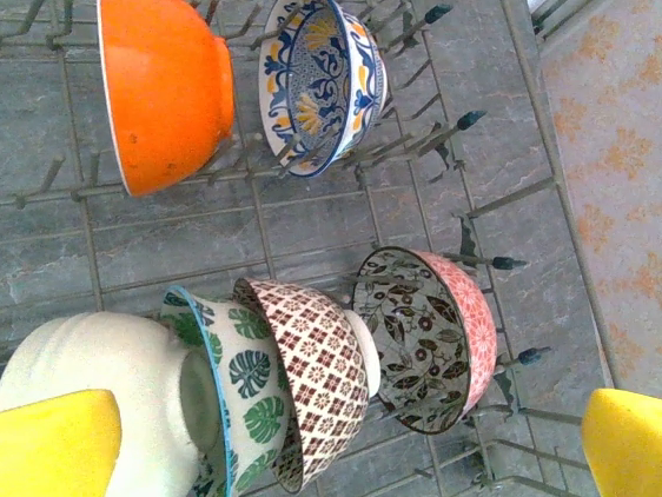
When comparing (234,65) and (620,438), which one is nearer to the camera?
(620,438)

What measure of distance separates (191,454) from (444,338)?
0.183m

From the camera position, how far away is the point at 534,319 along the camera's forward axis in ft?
1.434

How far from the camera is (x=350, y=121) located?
26.3 cm

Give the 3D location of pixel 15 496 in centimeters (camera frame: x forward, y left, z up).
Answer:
(6.9, 4.6, -3.6)

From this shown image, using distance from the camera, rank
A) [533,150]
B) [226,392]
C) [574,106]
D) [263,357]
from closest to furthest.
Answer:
[226,392] → [263,357] → [533,150] → [574,106]

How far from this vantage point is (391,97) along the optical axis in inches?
16.86

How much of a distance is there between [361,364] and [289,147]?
6.61 inches

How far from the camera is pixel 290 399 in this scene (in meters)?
0.234

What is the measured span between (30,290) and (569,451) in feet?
1.514

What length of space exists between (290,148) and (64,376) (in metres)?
0.199

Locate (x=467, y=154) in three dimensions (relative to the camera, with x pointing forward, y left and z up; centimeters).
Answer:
(45.2, -13.6, 9.4)

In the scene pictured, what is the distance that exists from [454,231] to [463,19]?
0.246 m

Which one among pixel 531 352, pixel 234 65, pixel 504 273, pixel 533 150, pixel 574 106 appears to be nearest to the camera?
pixel 531 352

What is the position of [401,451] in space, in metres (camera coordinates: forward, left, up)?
(0.365, -0.056, -0.161)

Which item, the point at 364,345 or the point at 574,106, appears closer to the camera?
the point at 364,345

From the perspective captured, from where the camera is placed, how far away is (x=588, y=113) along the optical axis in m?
0.531

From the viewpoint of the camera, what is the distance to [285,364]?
207mm

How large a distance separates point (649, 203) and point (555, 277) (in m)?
0.132

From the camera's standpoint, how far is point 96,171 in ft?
1.082

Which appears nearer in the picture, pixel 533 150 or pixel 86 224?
pixel 86 224

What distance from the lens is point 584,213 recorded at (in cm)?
54.1

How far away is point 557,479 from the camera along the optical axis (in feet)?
1.342
